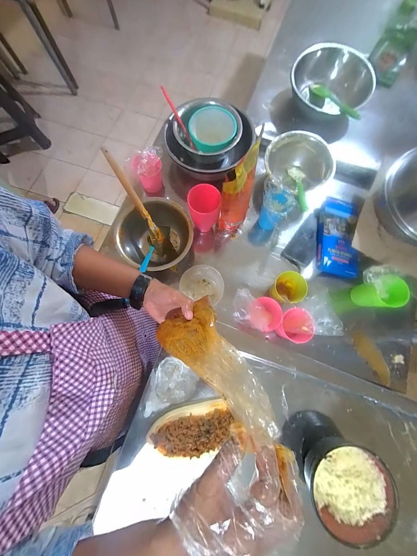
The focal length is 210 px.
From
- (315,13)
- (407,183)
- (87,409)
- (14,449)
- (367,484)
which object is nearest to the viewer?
(14,449)

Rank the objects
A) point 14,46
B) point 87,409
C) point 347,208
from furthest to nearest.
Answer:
point 14,46 → point 347,208 → point 87,409

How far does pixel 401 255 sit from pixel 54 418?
75.1 centimetres

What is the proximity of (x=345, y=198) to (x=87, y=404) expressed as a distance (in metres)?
0.826

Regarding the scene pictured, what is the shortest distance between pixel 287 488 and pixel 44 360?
26.8 cm

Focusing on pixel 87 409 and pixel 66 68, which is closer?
pixel 87 409

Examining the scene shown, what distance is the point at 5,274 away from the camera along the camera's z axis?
7.47 inches

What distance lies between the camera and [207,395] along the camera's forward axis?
43.1 cm

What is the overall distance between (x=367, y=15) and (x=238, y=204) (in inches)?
49.45

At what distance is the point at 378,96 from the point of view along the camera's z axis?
0.709 m

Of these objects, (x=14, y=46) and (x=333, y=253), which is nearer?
(x=333, y=253)

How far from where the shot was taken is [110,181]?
4.469 feet

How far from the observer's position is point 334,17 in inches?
34.71

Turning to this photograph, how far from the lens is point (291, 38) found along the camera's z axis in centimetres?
87.5

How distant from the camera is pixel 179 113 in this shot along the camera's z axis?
1.940 ft

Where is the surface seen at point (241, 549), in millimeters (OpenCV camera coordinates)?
(26, 218, 164)

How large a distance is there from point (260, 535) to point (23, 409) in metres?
0.236

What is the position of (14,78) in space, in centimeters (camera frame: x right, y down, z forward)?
(-143.2, -147.1, 151.3)

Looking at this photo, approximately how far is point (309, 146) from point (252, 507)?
764mm

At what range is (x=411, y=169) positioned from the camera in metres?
0.471

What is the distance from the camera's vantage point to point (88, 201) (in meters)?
1.347

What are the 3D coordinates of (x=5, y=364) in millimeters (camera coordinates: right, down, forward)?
(-180, 77, 182)
